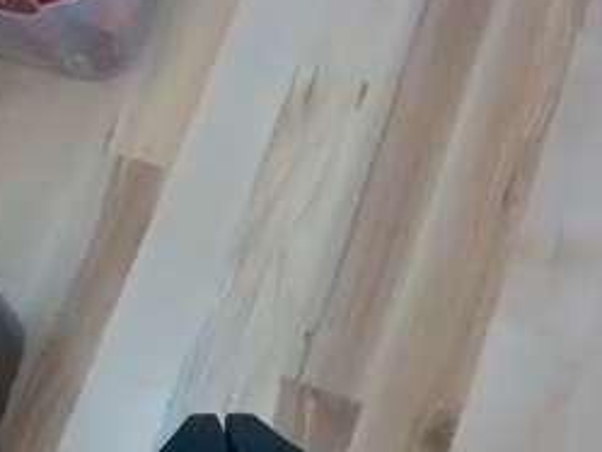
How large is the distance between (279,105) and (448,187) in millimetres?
98

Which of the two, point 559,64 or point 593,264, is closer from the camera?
point 593,264

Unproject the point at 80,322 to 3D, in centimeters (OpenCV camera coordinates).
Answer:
(-11.3, 4.9, 38.8)

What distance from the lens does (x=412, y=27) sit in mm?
455

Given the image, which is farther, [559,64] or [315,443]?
[559,64]

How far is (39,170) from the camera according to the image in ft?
1.371

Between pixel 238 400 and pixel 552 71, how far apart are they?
0.236m

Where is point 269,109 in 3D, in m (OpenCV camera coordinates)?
(-0.019, -0.062, 0.435)

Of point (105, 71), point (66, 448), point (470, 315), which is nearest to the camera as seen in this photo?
point (66, 448)

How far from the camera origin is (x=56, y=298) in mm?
393

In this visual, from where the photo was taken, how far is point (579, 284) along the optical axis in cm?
40.6

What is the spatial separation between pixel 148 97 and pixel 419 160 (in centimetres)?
14.8

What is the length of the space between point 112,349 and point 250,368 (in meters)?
0.070

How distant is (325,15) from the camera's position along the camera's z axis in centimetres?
45.6

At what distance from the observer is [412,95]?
440mm

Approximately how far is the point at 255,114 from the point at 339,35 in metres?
0.065

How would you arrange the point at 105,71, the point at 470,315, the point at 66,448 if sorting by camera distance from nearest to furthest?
the point at 66,448 < the point at 470,315 < the point at 105,71

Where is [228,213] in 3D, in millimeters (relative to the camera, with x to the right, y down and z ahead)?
(-39, -6, 413)

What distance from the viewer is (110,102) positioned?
43.4cm

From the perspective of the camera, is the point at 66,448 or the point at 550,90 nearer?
the point at 66,448

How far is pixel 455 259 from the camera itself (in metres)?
0.409

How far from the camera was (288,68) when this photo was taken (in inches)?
17.48

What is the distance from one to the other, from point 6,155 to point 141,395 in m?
0.156
